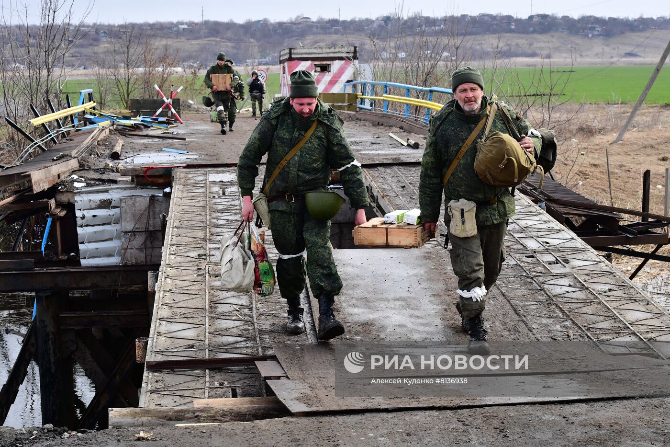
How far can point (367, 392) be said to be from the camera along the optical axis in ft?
15.5

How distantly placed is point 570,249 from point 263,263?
139 inches

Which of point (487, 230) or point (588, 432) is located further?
point (487, 230)

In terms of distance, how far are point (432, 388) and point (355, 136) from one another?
10.7m

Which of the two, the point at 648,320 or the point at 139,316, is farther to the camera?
the point at 139,316

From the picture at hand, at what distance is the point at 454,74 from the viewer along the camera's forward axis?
211 inches

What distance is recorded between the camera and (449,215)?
18.1 ft

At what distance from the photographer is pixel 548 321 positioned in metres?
6.12

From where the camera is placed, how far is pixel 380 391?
476cm

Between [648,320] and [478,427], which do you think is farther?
[648,320]

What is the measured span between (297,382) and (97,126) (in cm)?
1183

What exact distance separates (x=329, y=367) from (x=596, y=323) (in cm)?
222

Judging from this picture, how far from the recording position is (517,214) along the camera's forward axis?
9.01m

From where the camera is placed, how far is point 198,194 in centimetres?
972

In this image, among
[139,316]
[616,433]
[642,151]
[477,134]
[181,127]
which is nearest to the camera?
[616,433]

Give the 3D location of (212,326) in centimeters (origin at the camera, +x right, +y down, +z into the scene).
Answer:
(-94, 79, 603)

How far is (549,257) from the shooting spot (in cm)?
761

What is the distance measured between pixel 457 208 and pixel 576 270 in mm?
2336

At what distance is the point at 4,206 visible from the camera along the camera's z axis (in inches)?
410

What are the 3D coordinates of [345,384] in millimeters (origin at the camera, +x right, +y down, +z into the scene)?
(67, 997, 4863)

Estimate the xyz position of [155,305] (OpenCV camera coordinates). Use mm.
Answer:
(-1442, 662, 6309)

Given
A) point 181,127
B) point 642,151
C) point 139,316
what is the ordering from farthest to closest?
1. point 642,151
2. point 181,127
3. point 139,316

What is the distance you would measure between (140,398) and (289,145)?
202 cm
